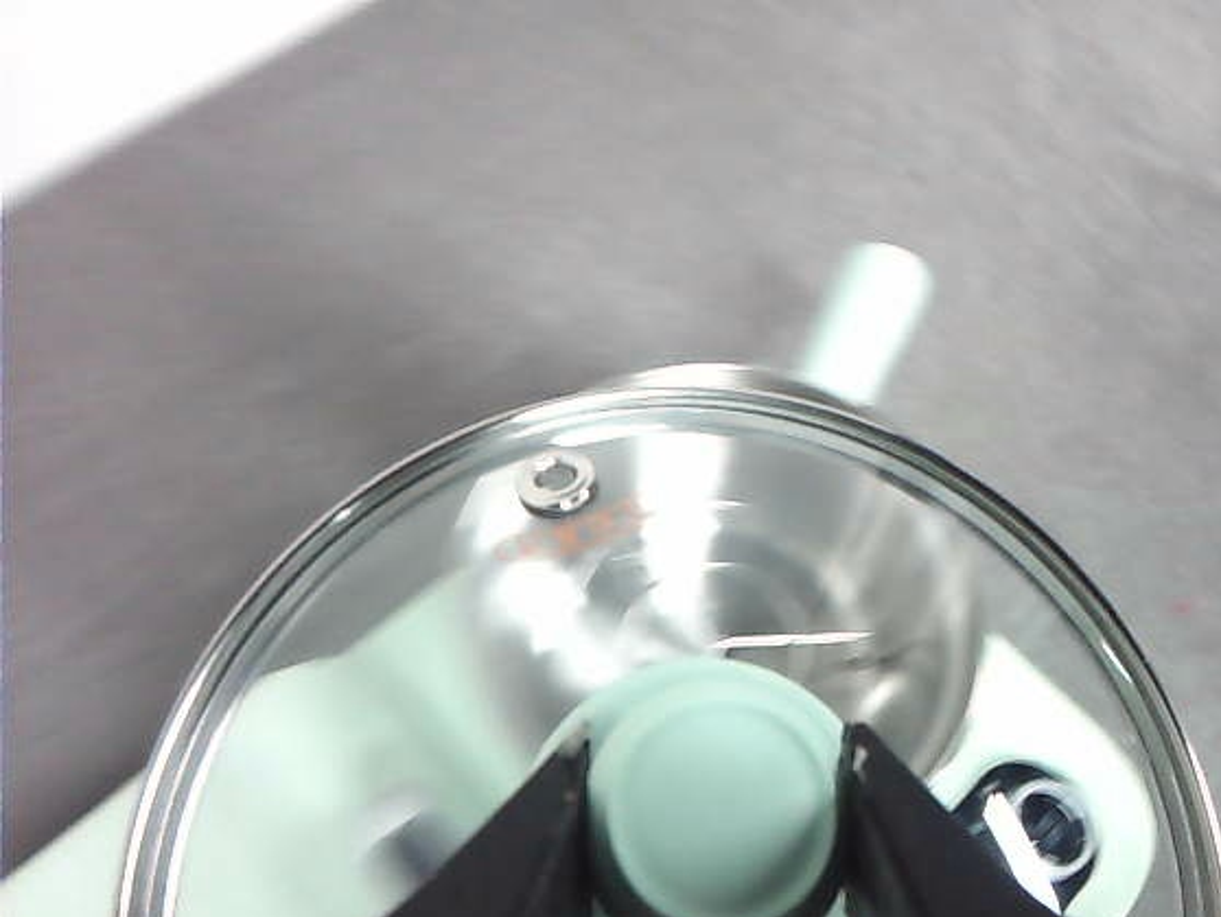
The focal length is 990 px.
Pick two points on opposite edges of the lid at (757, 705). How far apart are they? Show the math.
True span ≈ 15.5 cm
Opposite edges: (178, 705), (1165, 705)
Span in the image = 1165 − 178 = 987 px
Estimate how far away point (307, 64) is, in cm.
53.9
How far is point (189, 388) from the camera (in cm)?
46.0
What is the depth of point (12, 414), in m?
0.449
